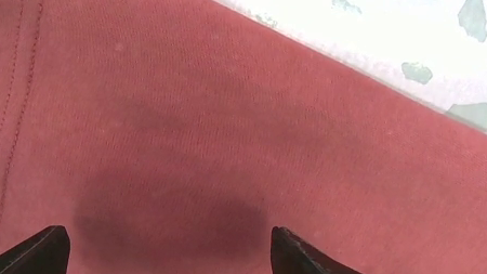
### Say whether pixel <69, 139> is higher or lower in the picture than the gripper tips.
Higher.

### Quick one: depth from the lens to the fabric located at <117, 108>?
6.1in.

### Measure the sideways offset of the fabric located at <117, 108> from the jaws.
Left by 0.7in.

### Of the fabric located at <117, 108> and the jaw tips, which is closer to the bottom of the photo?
The jaw tips.

